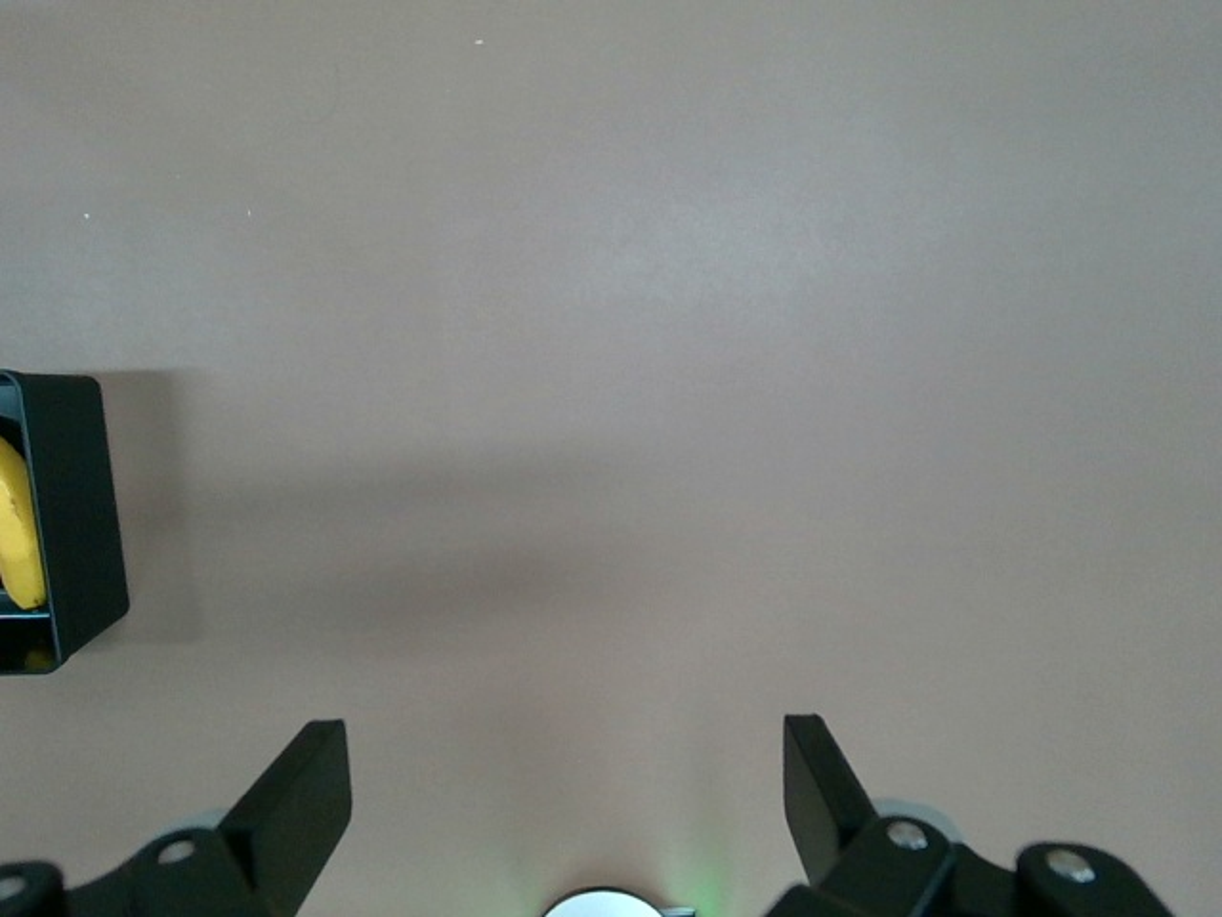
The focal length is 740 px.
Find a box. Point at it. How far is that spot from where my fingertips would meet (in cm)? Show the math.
Where the fingertips would meet: pixel (567, 730), depth: about 16.4 cm
Box: pixel (77, 516), depth: about 59.6 cm
Ahead = object depth - fingertip depth = 59.6 - 16.4 = 43.2 cm
Right of the fingertips: about -42.8 cm
Down from the fingertips: about -1.5 cm
Straight-line distance = sqrt(ahead^2 + right^2 + down^2) = sqrt(43.2^2 + (-42.8)^2 + (-1.5)^2) = 60.8 cm
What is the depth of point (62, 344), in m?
0.64
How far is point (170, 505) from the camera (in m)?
0.66
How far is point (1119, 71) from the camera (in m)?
0.60
